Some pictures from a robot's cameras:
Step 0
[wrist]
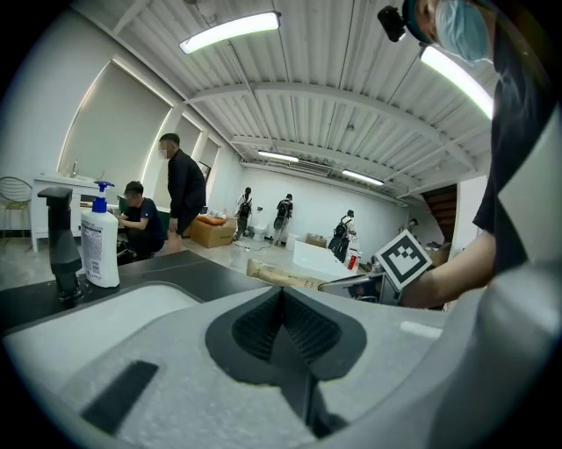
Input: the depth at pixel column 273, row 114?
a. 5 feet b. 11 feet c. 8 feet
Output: c
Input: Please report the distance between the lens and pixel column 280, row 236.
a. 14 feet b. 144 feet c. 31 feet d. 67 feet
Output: a
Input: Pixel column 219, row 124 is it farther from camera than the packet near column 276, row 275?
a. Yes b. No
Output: a
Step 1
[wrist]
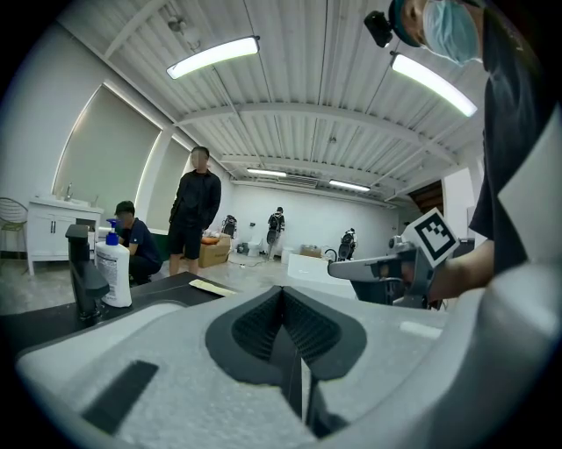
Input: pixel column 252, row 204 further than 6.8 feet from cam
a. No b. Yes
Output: b
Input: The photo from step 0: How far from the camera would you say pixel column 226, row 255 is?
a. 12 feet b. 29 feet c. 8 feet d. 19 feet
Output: c
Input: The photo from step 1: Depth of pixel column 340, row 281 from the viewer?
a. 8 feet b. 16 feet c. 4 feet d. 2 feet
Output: c
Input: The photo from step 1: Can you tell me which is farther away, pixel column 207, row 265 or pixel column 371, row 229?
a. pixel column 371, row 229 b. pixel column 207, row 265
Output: a
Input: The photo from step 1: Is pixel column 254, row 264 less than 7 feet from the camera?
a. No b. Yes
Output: a
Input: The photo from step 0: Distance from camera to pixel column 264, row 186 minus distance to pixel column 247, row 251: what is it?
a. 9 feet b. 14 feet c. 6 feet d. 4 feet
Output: c
